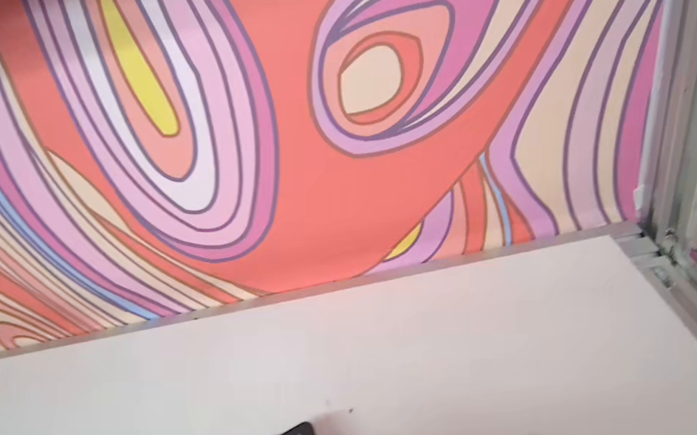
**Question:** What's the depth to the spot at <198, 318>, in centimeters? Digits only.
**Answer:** 53.7

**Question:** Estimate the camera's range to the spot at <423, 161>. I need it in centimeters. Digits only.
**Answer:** 50.0

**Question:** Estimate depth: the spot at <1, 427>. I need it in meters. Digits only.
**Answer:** 0.446

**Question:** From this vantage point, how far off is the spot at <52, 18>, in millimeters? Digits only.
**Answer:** 430

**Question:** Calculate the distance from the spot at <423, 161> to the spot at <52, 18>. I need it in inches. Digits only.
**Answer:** 13.9

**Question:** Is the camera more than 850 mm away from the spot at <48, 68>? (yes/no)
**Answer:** No

